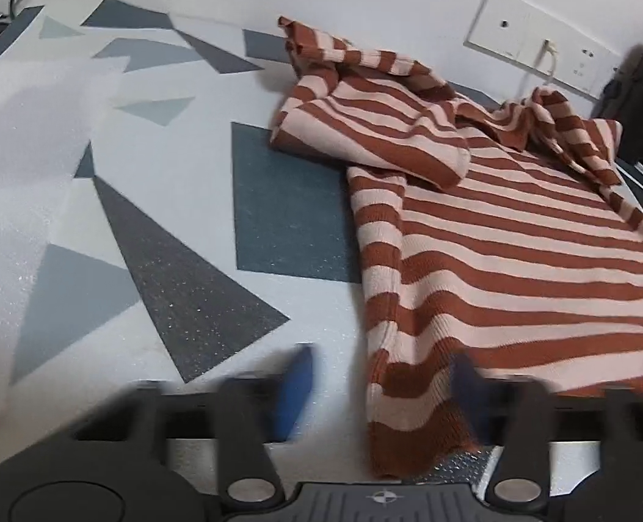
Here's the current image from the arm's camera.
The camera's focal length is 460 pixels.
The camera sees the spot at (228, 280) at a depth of 19.6 centimeters.
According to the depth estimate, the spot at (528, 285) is 24.3 centimeters from the camera.
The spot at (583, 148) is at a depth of 42.3 centimeters.
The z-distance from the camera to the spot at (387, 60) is 34.9 centimeters.
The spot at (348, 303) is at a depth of 20.8 centimeters.
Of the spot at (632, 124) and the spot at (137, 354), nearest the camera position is the spot at (137, 354).
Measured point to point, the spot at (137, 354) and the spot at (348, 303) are 9.7 centimeters apart.
